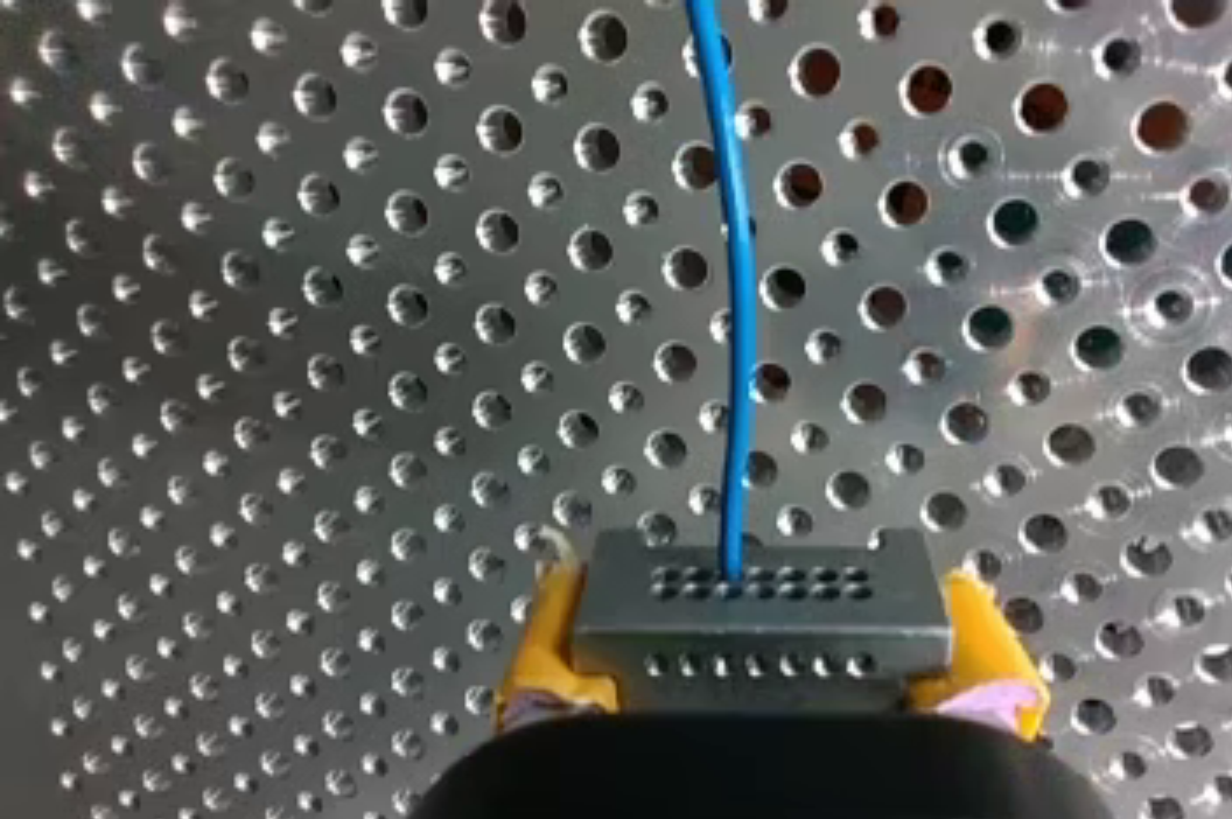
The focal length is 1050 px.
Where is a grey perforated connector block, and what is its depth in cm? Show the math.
Location: (806, 638)
Endpoints: (575, 621), (946, 621)
Size in the image = 946 − 575 = 371 px
Actual size ≈ 4.0 cm
Distance from the camera = focal length × actual size / size in the image = 1050 × 4.0 / 371 = 11.3 cm
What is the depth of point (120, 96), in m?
0.223
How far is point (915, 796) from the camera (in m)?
0.079
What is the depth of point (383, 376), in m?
0.235
